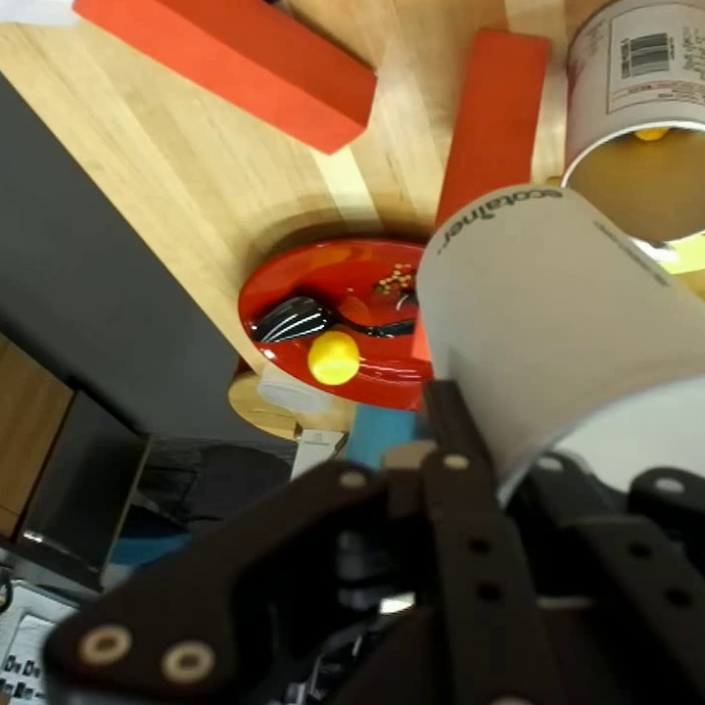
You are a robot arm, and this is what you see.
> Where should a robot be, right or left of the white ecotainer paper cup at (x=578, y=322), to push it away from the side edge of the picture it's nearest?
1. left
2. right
2
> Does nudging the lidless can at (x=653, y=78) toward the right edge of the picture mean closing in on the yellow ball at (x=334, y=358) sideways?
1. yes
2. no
2
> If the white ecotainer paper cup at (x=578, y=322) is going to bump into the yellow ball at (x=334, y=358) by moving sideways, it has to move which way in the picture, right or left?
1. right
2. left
2
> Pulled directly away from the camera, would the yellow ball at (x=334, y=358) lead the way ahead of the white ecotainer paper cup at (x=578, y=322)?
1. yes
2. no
1
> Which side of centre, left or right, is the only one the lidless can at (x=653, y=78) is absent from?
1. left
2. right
1
